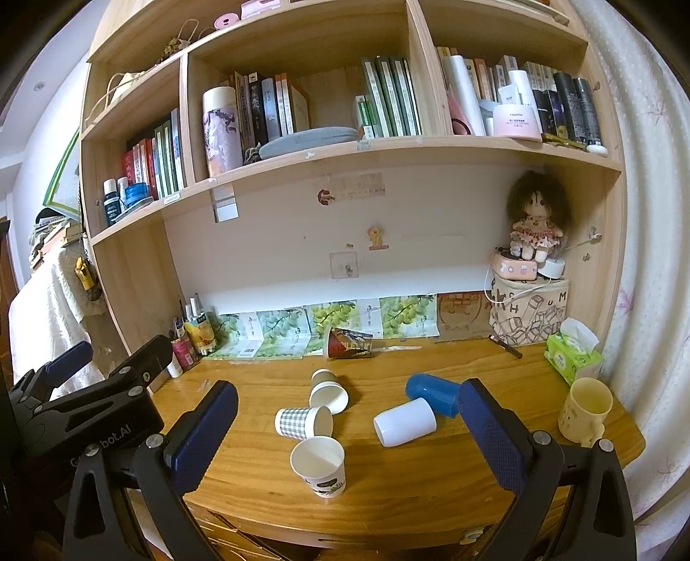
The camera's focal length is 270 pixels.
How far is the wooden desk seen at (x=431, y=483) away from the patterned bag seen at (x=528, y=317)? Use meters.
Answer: About 0.446 m.
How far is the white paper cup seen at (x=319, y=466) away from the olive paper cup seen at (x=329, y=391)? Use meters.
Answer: About 0.182 m.
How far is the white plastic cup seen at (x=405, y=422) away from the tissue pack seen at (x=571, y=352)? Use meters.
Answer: About 0.384 m.
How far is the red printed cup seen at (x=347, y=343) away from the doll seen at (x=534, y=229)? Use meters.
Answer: About 0.529 m.
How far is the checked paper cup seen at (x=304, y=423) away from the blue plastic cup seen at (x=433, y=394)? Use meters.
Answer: About 0.222 m.
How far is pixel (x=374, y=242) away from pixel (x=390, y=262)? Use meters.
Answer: About 0.066 m.
